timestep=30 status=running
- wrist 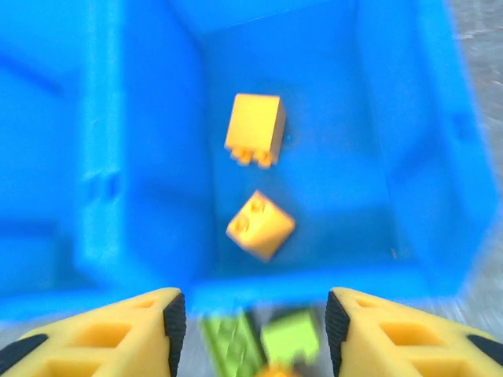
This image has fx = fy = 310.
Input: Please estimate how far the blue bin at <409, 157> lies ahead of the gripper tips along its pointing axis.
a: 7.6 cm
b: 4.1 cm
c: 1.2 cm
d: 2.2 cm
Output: a
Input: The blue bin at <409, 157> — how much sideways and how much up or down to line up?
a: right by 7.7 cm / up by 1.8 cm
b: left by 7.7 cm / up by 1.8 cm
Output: a
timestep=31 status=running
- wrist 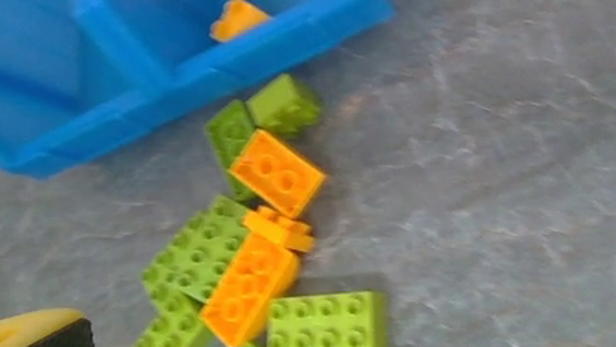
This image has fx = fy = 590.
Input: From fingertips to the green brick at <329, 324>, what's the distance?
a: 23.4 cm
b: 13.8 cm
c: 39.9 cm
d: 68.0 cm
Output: a
